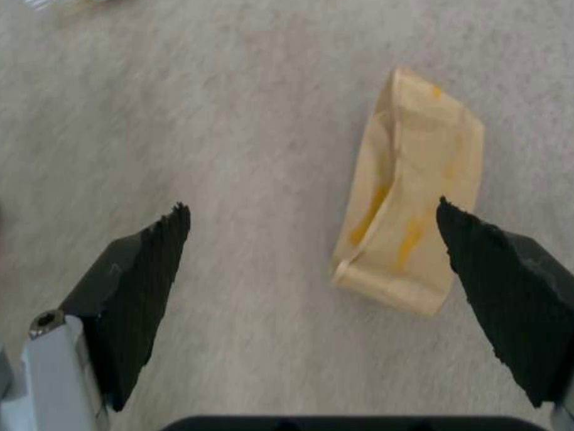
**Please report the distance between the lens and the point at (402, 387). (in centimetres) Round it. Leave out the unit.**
29

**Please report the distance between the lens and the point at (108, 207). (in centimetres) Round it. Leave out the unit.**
37

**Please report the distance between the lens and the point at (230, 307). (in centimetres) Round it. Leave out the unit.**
33

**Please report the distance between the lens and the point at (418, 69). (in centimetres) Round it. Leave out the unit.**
33

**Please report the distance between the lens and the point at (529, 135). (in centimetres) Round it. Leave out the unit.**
30

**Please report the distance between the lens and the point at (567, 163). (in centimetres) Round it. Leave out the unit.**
29

